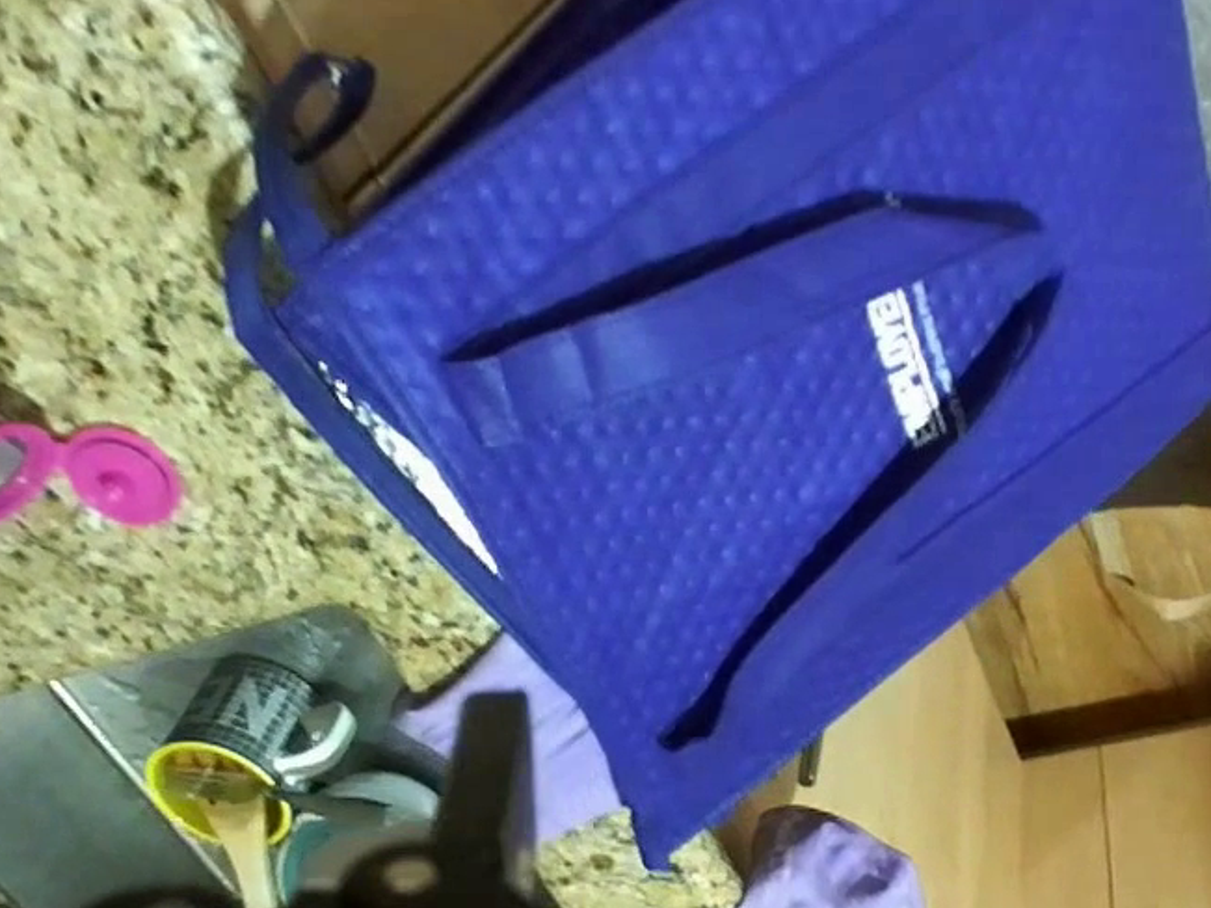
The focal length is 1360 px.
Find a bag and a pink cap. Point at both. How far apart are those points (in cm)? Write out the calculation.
Bag: at (765, 328), depth ≈ 46.7 cm
Pink cap: at (119, 473), depth ≈ 61.4 cm
Difference in the image plane ≈ 28.1 cm
Depth difference = 61.4 − 46.7 = 14.7 cm
Total distance = √(difference in the image plane² + depth difference²) = √(28.1² + 14.7²) = 31.7 cm
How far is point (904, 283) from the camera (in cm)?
48.9
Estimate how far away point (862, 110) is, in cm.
45.6
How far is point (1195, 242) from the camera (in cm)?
57.2
